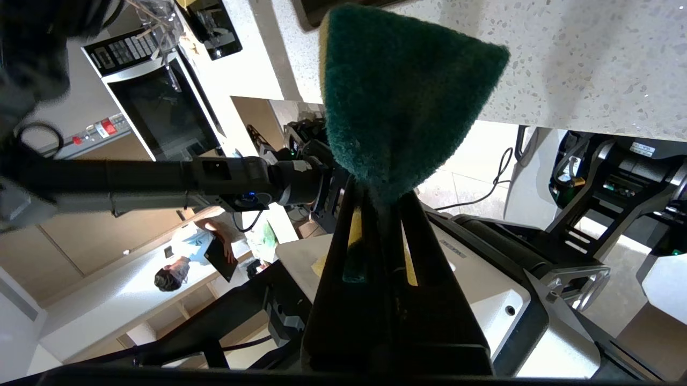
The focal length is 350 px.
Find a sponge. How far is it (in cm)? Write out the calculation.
Location: (409, 73)
Edge pixels: (366, 186), (421, 21)
Apparent size = sqrt((421 - 366)**2 + (186 - 21)**2) = 174 px
Real size ~ 4.9 cm
Depth = focal length * real size / apparent size = 350 * 4.9 / 174 = 9.9 cm
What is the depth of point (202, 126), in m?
1.382
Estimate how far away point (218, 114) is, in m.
1.338
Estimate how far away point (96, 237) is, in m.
2.911
